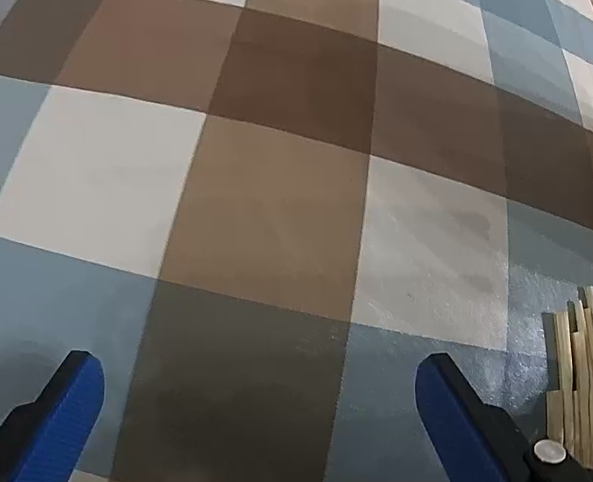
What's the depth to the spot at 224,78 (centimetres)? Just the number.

16.8

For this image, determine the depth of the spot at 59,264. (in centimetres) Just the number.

13.0

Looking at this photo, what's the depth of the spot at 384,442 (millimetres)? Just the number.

134

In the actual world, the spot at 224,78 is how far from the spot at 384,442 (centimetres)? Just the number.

14.2

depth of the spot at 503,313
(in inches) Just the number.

6.3

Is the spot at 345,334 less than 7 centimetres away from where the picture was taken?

No.

